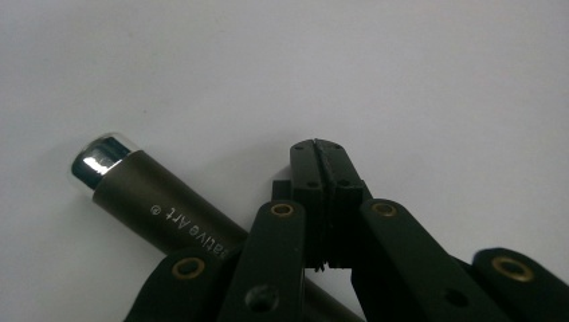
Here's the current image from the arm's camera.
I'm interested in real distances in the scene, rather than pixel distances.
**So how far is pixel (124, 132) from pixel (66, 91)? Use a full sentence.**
The real-world distance between pixel (124, 132) and pixel (66, 91) is approximately 0.024 m.

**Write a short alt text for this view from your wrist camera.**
Black gripper over a dark cylinder on white

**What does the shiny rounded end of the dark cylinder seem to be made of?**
It looks like polished, chrome-like metal.

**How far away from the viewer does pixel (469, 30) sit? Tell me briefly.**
The camera is separated from pixel (469, 30) by 0.159 m.

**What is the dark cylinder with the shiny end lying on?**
A plain white surface

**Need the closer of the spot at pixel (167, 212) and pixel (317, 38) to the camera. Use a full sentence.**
From the camera's viewpoint, the closer of the spot at pixel (167, 212) and pixel (317, 38) is the spot at pixel (167, 212).

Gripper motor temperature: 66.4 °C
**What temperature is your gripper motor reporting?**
66.4 °C

